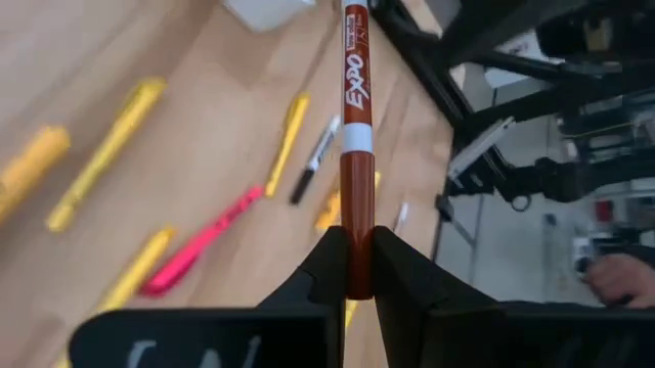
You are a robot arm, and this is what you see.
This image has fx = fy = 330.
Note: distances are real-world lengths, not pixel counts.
Now find how far the spot at pixel (x=403, y=23) is from the spot at pixel (x=313, y=139).
0.277 metres.
Is the camera closer to the spot at pixel (x=120, y=96) than to the spot at pixel (x=483, y=260)? Answer yes or no.
Yes.
In this image, is the spot at pixel (x=313, y=139) over 0.2 metres away from the camera? Answer yes or no.
Yes.
